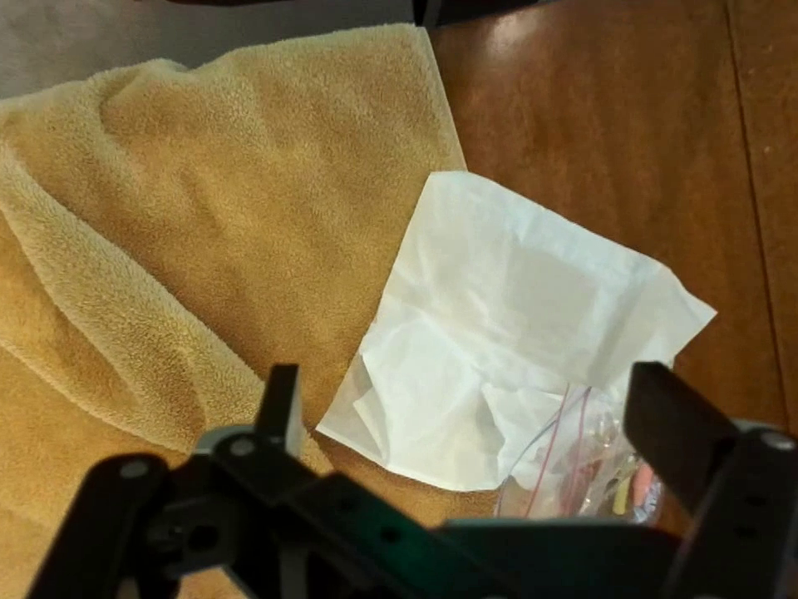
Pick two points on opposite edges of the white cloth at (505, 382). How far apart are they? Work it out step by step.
True size ≈ 18.5 cm
Edge pixels: (454, 490), (581, 227)
Size in the image = √((581 − 454)² + (490 − 227)²) = 292 px
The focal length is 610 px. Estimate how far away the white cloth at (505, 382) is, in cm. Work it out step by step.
Depth = focal length × true size / size in the image = 610 × 18.5 / 292 = 38.6 cm
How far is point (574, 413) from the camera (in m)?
0.345
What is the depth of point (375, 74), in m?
0.385
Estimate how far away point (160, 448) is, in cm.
41.3
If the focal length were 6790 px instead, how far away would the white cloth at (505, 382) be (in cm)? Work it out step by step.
Depth = focal length × true size / size in the image = 6790 × 18.5 / 292 = 430.2 cm
